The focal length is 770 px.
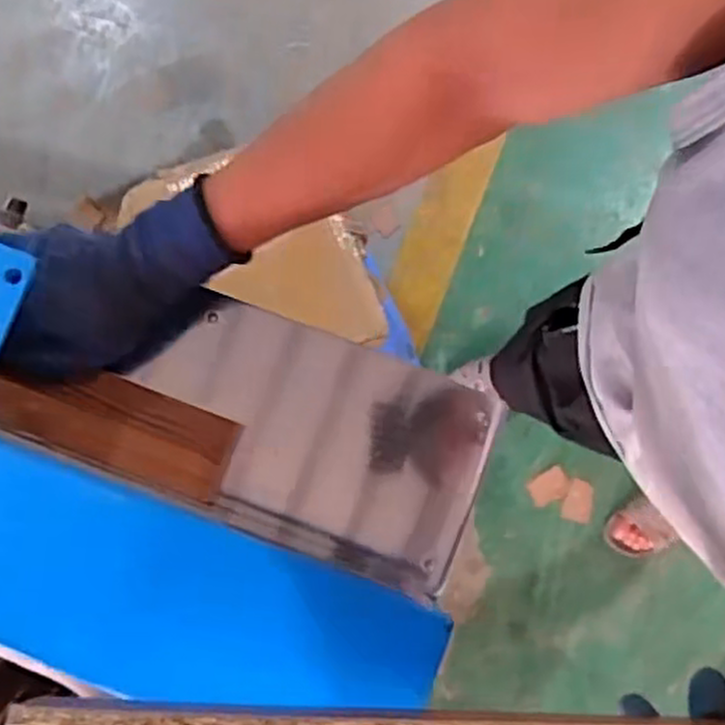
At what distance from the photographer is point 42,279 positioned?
0.47 meters

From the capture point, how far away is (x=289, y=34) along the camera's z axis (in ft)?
5.34

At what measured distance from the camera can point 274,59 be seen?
164.3 cm

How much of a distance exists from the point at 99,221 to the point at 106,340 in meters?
1.09

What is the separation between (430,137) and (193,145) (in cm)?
124.8

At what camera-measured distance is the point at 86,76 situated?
161.9 cm

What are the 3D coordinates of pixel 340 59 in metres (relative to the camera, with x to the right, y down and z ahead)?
(-0.047, -0.649, 1.655)

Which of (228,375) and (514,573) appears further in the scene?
(228,375)

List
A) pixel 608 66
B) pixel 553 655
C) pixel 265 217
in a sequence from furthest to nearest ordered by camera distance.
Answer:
pixel 553 655 → pixel 265 217 → pixel 608 66

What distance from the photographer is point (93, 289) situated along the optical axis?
485 millimetres

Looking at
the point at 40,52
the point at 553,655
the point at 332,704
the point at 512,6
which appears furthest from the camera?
the point at 40,52

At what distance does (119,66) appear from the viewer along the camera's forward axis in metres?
1.62

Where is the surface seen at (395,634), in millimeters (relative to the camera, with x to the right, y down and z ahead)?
(18, 148, 421)

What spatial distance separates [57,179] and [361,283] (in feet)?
3.24

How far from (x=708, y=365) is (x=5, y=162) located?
1626mm

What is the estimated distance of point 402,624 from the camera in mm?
424

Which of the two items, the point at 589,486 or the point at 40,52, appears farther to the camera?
the point at 40,52

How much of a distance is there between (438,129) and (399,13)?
1.33 metres

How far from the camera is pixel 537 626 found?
1.40 meters

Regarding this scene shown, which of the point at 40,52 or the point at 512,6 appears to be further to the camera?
the point at 40,52

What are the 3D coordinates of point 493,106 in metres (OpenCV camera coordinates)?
(0.067, -0.130, 0.393)

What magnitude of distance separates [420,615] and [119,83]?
4.957 ft

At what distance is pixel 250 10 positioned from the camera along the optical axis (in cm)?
163.3
